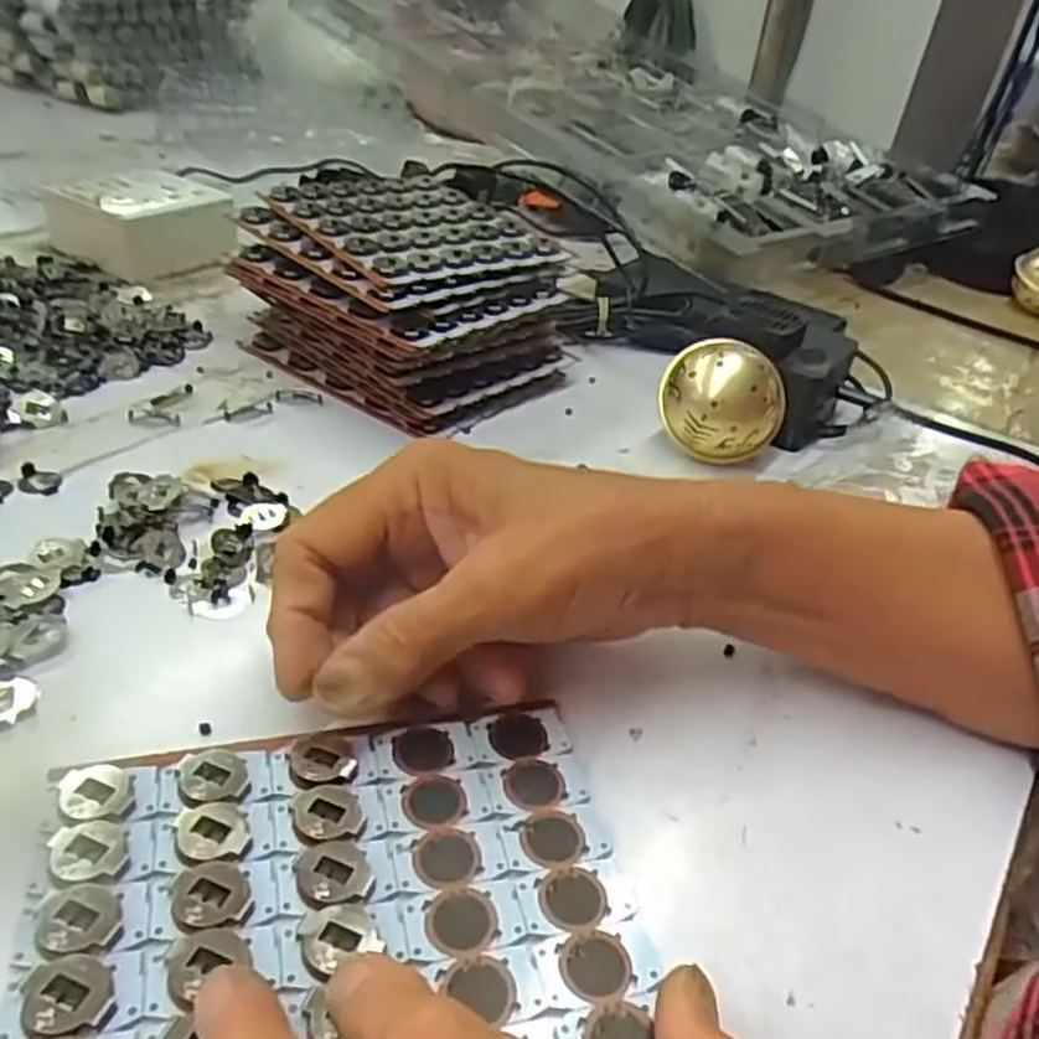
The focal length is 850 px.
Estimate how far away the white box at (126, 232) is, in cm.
55.7
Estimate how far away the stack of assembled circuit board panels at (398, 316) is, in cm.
46.8
